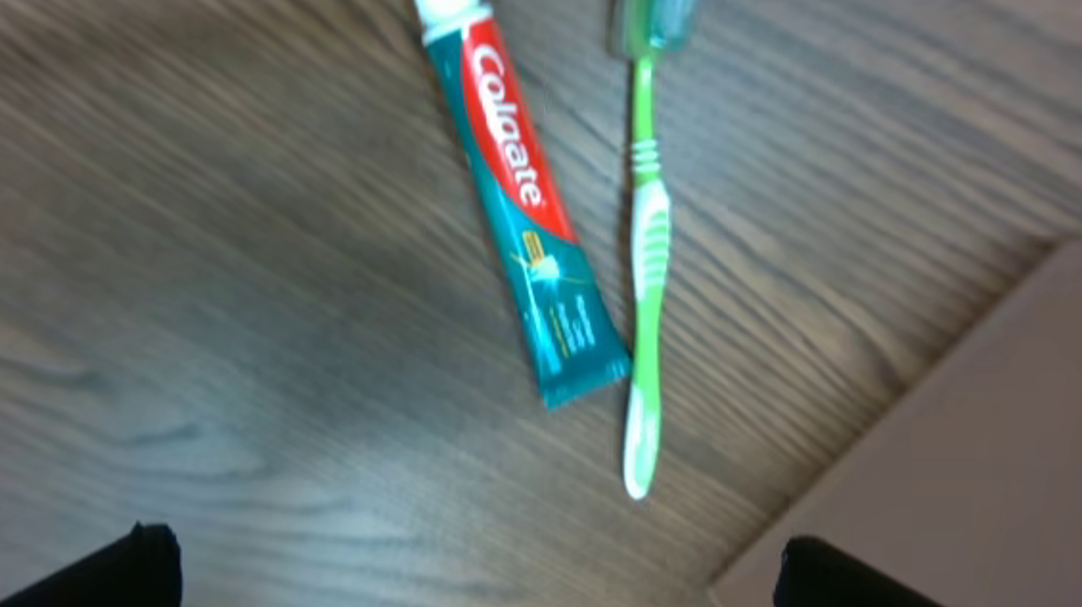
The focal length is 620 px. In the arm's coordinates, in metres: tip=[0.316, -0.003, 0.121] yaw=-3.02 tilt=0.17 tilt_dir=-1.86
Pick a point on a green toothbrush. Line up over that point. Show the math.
Green toothbrush: pixel (642, 39)
Where the gripper would land: (455, 324)
Error right in the picture: about 0.054 m
Error up in the picture: about 0.091 m
Picture right, in the arm's axes = (cos(yaw), sin(yaw)) = (cos(-3.02), sin(-3.02)) = (-0.993, -0.121)
Picture up, in the arm's axes = (-sin(yaw), cos(yaw)) = (0.121, -0.993)
Move = error right * picture right + error up * picture up = 0.054 * (-0.993, -0.121) + 0.091 * (0.121, -0.993) = (-0.043, -0.097) m
Goal = tip + move = (0.316, -0.003) + (-0.043, -0.097) = (0.273, -0.100) m
Distance to move = sqrt((-0.043)^2 + (-0.097)^2) = 0.106 m
Lined up already (within 0.02 m)? 0.106 >= 0.02, so no
